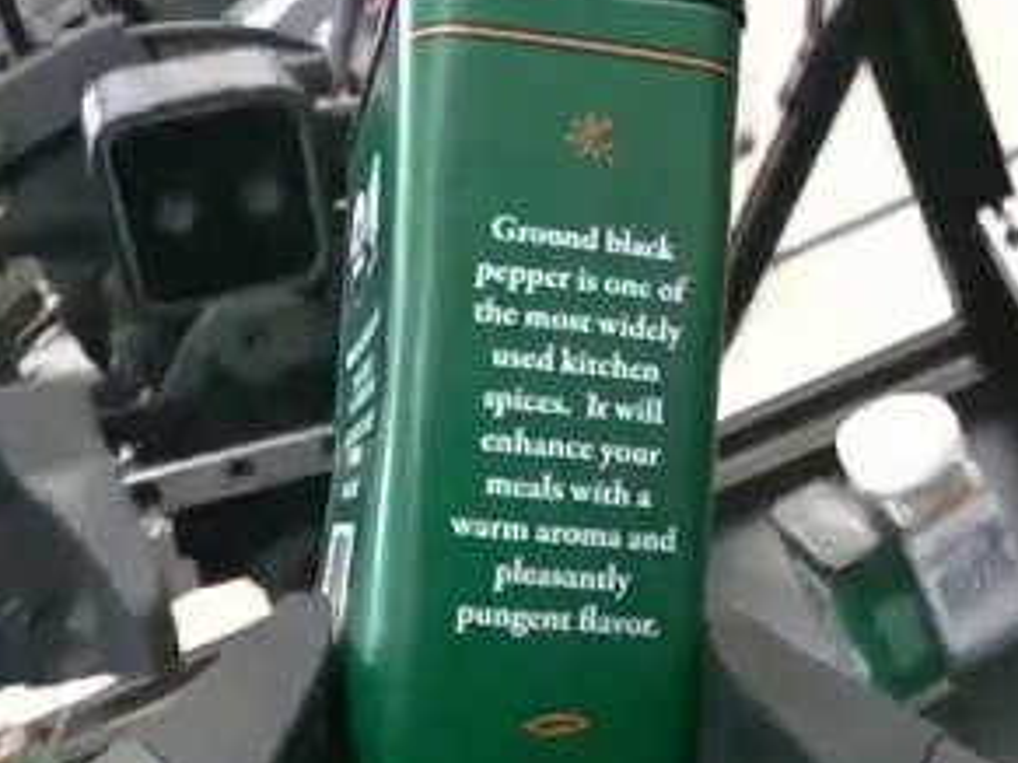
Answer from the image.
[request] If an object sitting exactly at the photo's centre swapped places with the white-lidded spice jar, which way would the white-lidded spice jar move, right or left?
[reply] left
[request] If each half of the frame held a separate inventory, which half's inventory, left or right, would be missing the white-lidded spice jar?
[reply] left
